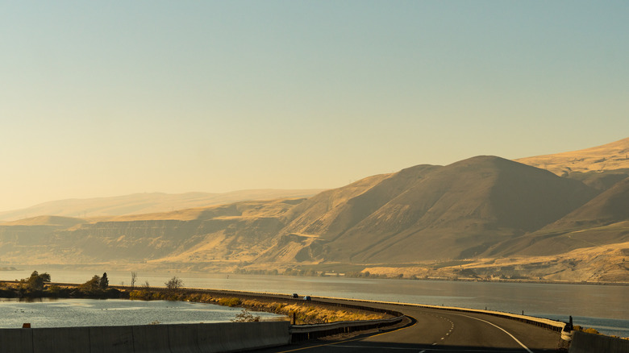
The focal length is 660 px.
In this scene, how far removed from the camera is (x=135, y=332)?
20375 mm

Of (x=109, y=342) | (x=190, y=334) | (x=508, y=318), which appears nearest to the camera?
(x=109, y=342)

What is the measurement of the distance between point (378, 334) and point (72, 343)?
81.6 ft

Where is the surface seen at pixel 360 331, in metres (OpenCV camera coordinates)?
(3.08, 10.51, 44.94)

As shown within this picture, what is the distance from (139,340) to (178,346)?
7.23 feet

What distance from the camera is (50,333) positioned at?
17.1 m

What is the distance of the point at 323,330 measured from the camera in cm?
3688

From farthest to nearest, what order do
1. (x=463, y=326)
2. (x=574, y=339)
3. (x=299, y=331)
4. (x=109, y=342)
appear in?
(x=463, y=326)
(x=299, y=331)
(x=574, y=339)
(x=109, y=342)

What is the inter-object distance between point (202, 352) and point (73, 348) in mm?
6701

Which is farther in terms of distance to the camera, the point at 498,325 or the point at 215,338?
the point at 498,325

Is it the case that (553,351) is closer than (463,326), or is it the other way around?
(553,351)

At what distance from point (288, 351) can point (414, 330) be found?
69.7 ft

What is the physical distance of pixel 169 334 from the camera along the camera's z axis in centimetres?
2202

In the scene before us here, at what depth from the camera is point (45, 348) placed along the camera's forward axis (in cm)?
1694

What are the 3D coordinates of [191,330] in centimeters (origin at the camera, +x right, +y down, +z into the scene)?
(-438, 550, 2364)

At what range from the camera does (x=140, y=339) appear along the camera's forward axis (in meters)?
20.5

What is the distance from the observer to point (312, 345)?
30625 millimetres

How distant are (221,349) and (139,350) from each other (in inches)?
211

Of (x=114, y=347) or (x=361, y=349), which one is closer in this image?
(x=114, y=347)

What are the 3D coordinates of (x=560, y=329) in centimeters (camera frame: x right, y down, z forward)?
(1850, 1151, 5000)

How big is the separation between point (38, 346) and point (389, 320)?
138 feet

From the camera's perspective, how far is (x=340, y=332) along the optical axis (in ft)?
138

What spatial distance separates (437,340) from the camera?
35562 millimetres
